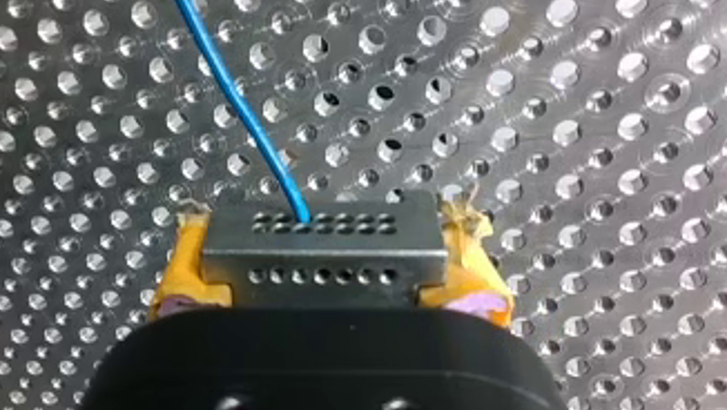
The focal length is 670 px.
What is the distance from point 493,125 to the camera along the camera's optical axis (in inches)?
9.14

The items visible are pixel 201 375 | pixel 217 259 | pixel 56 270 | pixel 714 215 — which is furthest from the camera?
pixel 56 270

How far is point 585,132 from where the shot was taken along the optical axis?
0.23 meters

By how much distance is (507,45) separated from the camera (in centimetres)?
21.8

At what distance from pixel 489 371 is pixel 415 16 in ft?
0.53

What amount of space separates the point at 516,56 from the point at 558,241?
0.07 metres

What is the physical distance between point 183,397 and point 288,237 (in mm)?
49

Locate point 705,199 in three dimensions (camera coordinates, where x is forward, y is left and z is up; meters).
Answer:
(0.233, -0.114, 0.002)

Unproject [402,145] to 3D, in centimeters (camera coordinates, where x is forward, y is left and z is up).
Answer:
(24.2, -1.4, 2.1)

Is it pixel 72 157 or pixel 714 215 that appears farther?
pixel 72 157

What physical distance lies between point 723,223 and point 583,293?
53mm

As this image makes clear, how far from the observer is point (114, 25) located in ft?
0.78

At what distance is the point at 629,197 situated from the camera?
0.776ft

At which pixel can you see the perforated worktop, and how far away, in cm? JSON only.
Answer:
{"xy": [632, 92], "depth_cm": 21.9}

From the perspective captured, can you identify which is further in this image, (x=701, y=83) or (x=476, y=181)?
(x=476, y=181)

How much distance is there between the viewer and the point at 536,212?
247 millimetres

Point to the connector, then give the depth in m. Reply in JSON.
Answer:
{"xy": [324, 235], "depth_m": 0.120}

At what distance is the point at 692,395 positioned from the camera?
0.896 ft

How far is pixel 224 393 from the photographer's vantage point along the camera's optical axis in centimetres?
7.4

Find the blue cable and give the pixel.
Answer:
(215, 56)
